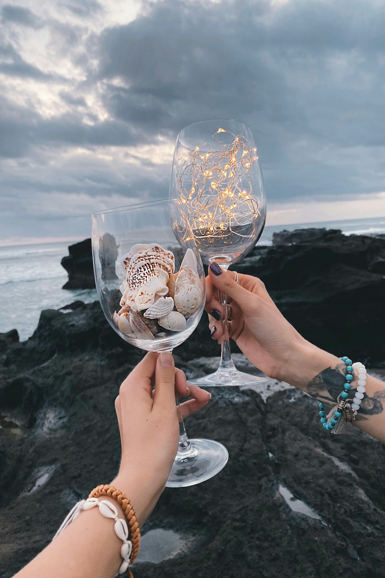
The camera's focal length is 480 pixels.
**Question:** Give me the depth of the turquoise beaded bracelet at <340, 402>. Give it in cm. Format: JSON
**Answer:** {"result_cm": 41.9}

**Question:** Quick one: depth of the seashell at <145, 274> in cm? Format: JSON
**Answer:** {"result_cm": 34.1}

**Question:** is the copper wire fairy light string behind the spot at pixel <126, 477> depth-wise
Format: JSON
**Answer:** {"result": true}

